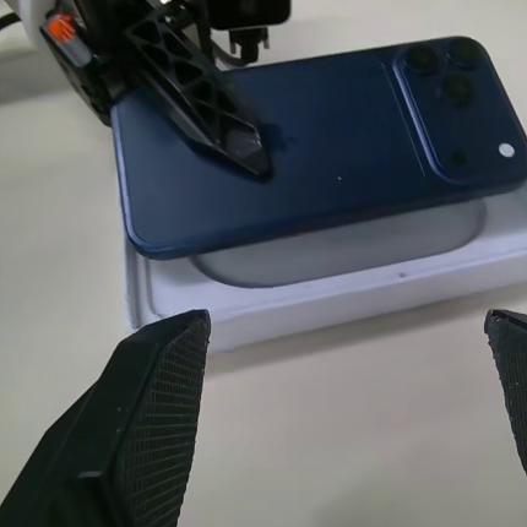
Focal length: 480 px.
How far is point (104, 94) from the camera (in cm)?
18.5
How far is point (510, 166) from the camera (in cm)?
18.3
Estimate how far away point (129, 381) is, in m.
0.068
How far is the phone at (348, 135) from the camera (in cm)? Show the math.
True span ≈ 15.4 cm
Edges: (120, 181), (510, 103)
Apparent span = √((510 − 120)² + (181 − 103)²) = 398 px
Depth = focal length × true span ÷ apparent span = 480 × 15.4 ÷ 398 = 18.6 cm
